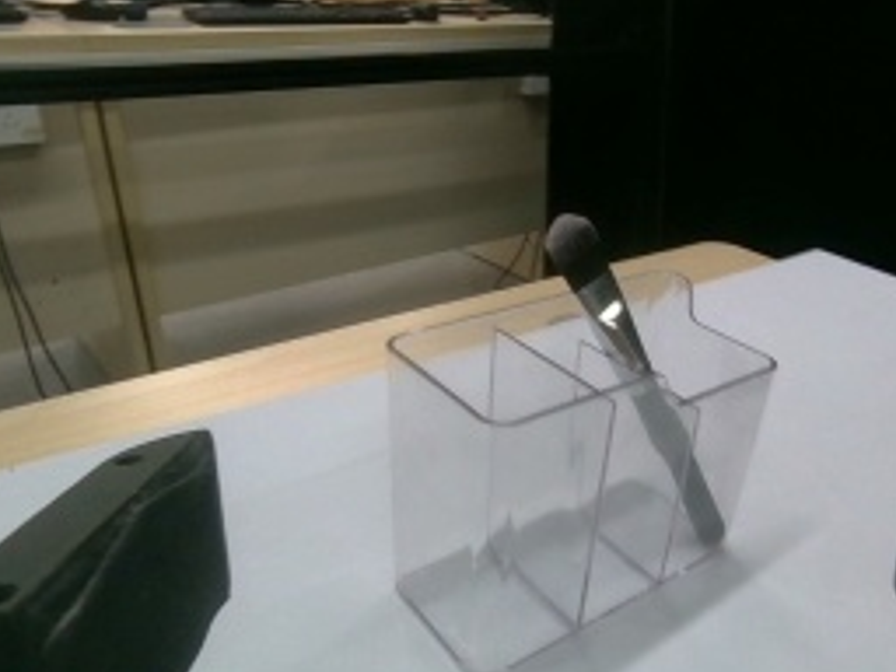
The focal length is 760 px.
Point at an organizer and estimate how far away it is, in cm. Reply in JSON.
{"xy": [572, 456], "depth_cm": 21.6}
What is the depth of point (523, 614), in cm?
24.2
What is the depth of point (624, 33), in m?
1.201
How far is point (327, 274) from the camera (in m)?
1.636
